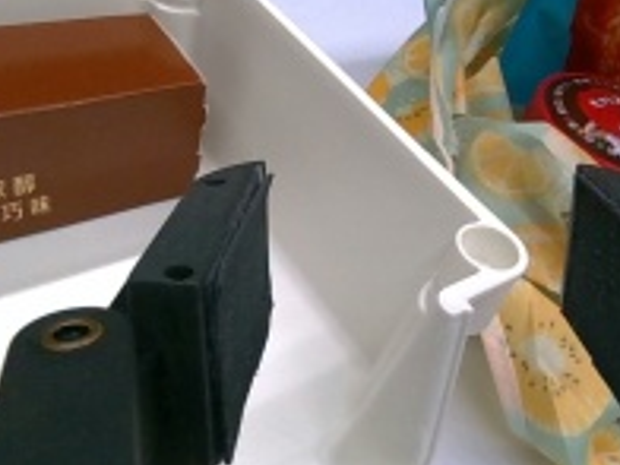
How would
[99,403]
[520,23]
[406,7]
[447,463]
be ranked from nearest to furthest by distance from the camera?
1. [99,403]
2. [447,463]
3. [520,23]
4. [406,7]

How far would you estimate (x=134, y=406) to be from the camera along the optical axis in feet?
0.21

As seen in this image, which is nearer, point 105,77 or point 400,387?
point 400,387

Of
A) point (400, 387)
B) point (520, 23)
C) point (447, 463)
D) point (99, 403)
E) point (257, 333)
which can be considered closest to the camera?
point (99, 403)

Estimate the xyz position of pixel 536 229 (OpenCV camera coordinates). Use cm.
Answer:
(7.4, -0.1, 21.9)

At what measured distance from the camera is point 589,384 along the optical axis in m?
0.20

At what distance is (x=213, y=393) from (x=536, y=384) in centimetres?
14.6

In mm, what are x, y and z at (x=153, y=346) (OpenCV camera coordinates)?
(-17, 13, 79)

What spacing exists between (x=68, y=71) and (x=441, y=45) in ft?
0.40

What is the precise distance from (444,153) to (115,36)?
0.12 m

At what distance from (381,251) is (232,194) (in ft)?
0.40

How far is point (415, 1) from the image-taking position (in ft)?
1.50

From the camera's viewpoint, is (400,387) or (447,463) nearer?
(400,387)

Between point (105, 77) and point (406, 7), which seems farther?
point (406, 7)

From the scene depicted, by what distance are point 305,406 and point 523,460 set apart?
0.07m

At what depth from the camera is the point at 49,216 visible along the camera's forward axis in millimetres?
242

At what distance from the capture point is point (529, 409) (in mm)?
202

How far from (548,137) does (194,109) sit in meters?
0.12

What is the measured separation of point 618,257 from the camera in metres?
0.09

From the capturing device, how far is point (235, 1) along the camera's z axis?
0.25 meters

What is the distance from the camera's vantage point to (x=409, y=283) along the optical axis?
205 millimetres

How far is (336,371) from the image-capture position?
0.749 feet

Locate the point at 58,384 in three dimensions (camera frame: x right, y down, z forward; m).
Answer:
(-0.024, 0.014, 0.067)
